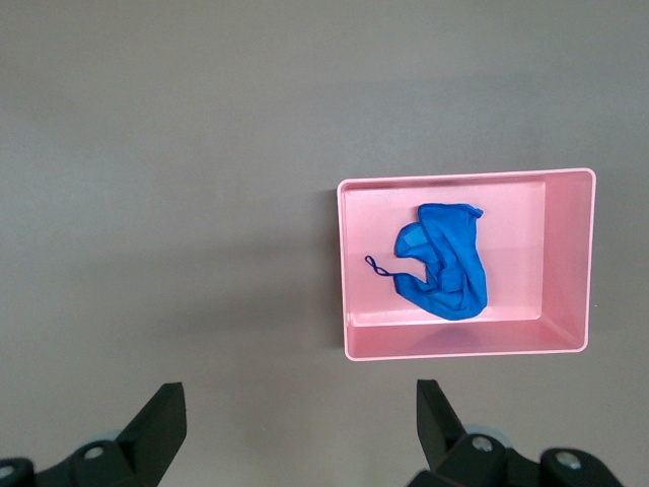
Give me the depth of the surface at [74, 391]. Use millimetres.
656 mm.

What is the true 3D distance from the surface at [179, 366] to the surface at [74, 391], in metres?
0.191 m.

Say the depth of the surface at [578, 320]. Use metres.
0.528 m.

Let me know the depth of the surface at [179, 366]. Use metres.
0.643 m.

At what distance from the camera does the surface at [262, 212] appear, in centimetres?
60.0 cm.

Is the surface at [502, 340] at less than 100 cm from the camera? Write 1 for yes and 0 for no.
1

